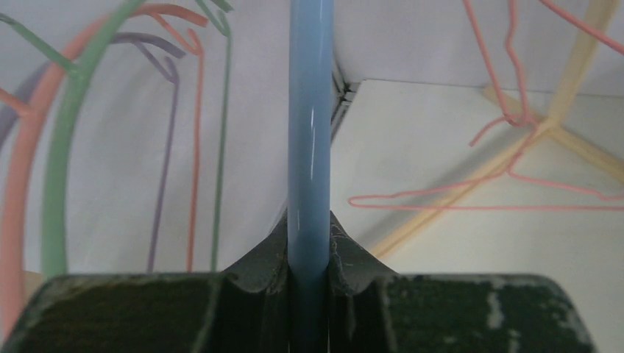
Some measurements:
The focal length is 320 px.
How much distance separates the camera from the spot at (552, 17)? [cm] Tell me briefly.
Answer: The spot at (552, 17) lies at roughly 47.0 cm from the camera.
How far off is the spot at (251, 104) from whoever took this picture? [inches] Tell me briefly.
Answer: Looking through the camera, the spot at (251, 104) is about 22.2 in away.
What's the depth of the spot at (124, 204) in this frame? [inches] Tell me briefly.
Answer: Seen from the camera, the spot at (124, 204) lies at a depth of 16.4 in.
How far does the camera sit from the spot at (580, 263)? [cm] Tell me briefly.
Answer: Measured from the camera, the spot at (580, 263) is 44.1 cm away.
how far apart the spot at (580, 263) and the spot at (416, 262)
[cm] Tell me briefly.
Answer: The spot at (580, 263) and the spot at (416, 262) are 22.1 cm apart.
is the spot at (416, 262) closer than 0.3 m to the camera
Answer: nope
